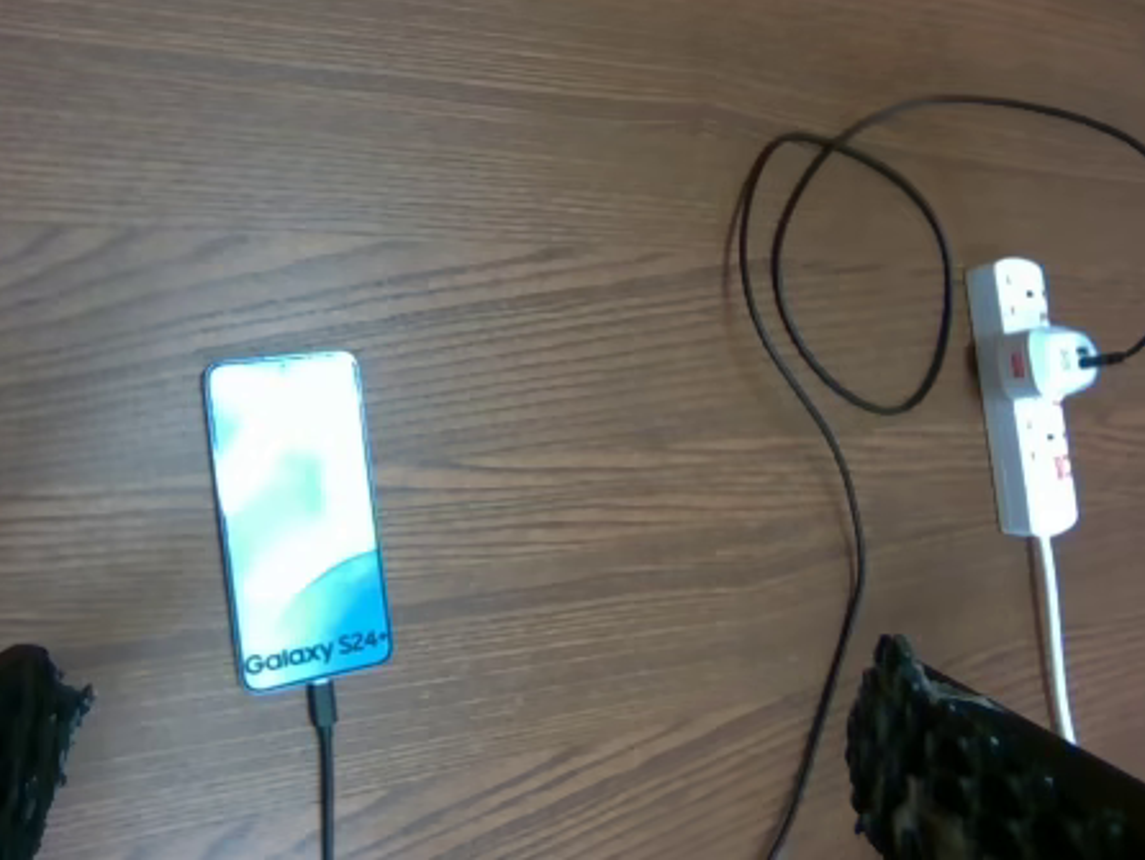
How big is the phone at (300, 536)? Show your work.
True span ≈ 15.6 cm
Endpoints: (277, 356), (318, 675)
Span in the image = √((318 − 277)² + (675 − 356)²) = 322 px
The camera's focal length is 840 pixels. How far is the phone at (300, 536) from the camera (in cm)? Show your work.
Depth = focal length × true span / span in the image = 840 × 15.6 / 322 = 40.7 cm
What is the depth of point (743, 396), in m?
0.536
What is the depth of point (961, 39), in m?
0.661
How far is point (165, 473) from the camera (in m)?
0.391
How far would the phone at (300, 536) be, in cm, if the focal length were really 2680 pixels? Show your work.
Depth = focal length × true span / span in the image = 2680 × 15.6 / 322 = 129.8 cm
